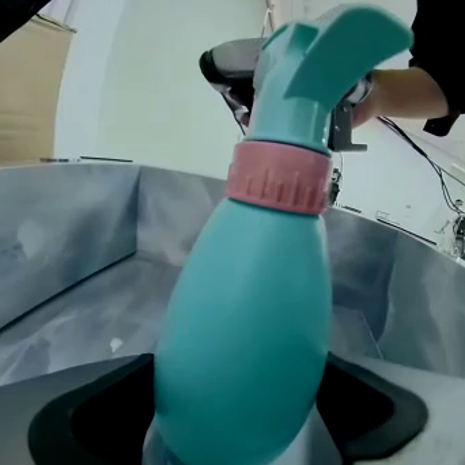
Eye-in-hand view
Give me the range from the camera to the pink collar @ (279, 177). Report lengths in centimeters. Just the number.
5.2
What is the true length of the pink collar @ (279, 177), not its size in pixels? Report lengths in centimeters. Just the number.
2.9
